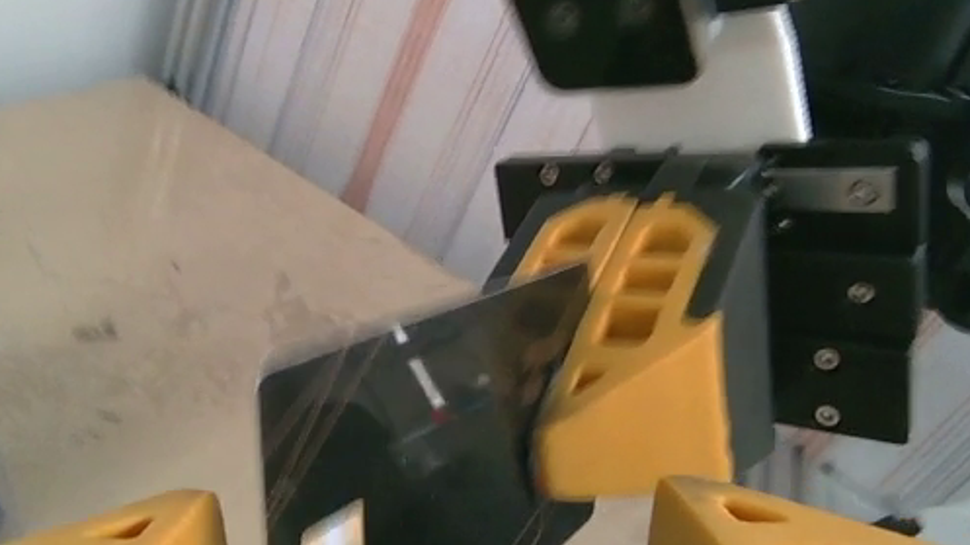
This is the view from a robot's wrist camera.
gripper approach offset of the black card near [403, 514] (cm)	0.9
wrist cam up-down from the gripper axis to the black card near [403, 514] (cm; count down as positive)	1.0
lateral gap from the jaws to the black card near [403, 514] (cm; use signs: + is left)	0.4
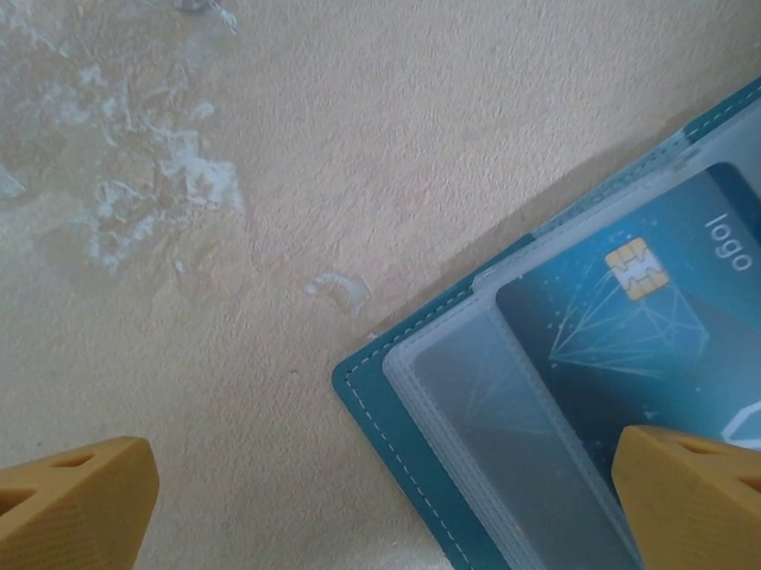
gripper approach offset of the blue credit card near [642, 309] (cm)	1.3
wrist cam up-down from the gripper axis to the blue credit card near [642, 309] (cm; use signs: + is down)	-2.6
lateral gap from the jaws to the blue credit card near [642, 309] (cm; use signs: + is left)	-5.3
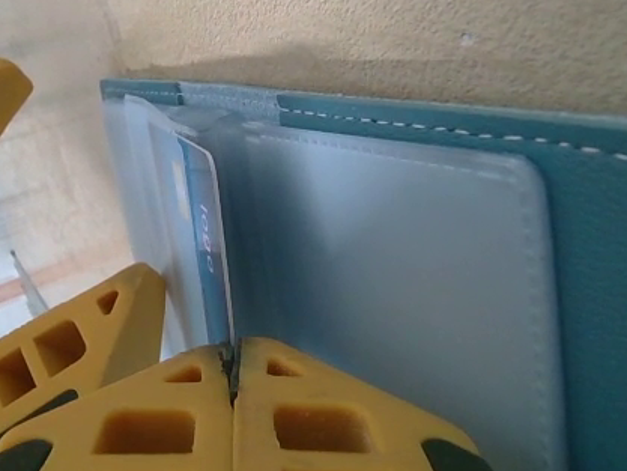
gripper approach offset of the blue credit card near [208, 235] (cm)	3.3
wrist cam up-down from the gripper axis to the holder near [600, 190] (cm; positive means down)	-4.4
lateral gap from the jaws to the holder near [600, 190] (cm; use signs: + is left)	-3.5
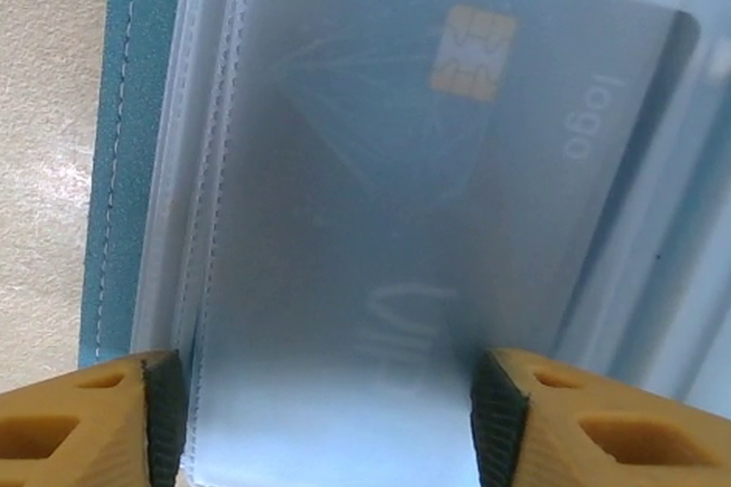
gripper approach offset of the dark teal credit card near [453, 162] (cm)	0.7
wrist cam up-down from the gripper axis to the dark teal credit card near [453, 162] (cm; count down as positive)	-3.4
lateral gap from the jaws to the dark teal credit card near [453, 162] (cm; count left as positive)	-1.7
